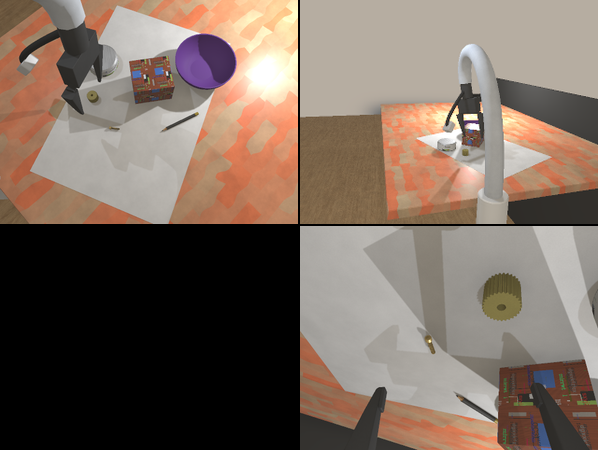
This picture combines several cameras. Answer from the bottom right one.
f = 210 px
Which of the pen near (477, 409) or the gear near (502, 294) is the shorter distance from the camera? gear
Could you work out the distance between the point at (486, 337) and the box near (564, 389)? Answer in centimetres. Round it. 9
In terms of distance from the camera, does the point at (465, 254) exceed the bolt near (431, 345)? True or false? false
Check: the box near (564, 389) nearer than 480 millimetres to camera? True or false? true
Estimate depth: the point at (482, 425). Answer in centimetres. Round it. 42
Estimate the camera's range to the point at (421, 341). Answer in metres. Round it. 0.24
